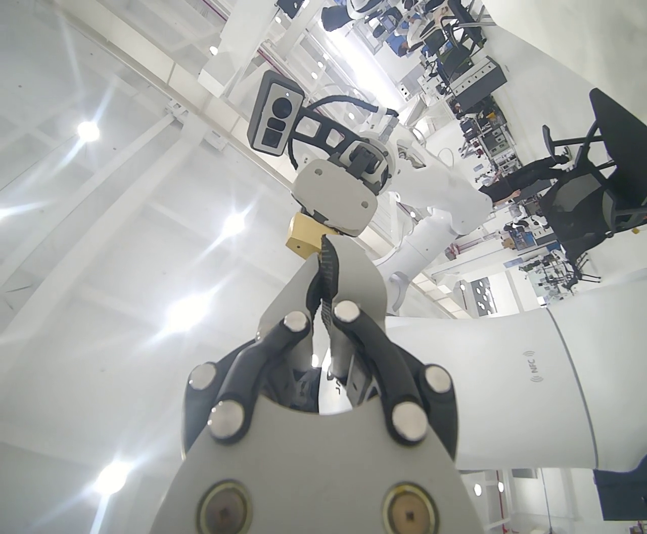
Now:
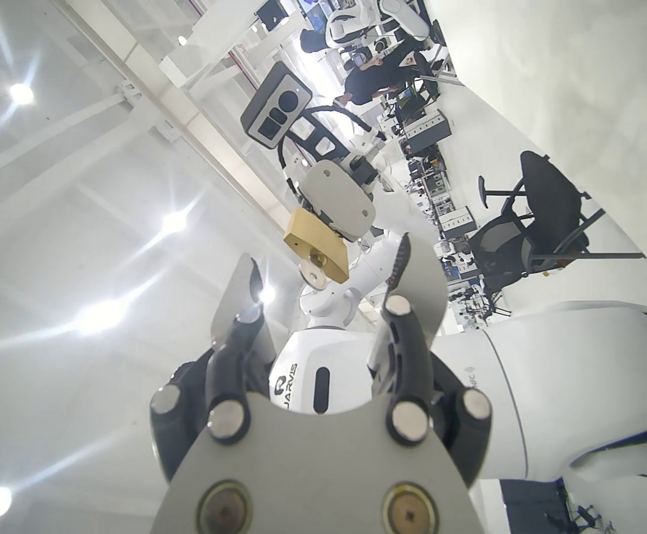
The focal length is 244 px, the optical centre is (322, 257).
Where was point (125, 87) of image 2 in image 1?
[173, 107]
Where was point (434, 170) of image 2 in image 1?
[492, 126]
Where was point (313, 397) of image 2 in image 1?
hidden
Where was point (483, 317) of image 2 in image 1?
[567, 286]
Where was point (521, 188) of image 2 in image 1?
[596, 132]
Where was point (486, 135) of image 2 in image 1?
[549, 76]
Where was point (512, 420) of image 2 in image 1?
[578, 406]
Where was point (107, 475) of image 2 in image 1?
hidden
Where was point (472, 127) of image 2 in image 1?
[532, 69]
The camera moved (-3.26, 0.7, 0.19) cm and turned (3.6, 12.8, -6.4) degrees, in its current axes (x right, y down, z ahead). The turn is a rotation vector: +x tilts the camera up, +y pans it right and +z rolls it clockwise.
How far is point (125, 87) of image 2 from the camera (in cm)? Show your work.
Same point in image 1: (173, 107)
Lens distortion: too large to triangulate
Estimated depth ≈ 322.5 cm
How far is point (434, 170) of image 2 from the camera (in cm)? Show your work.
Same point in image 1: (492, 126)
Lens distortion: too large to triangulate
Estimated depth ≈ 444.3 cm
